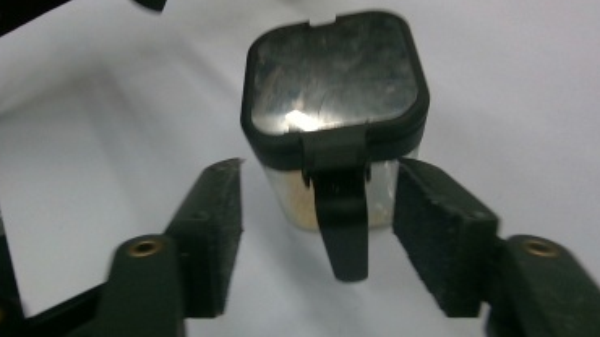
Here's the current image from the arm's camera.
The span of the container along its longest direction is 11 centimetres.
Edge to edge, the container spans 6 centimetres.
Measured from the camera, the container is 14 centimetres away.
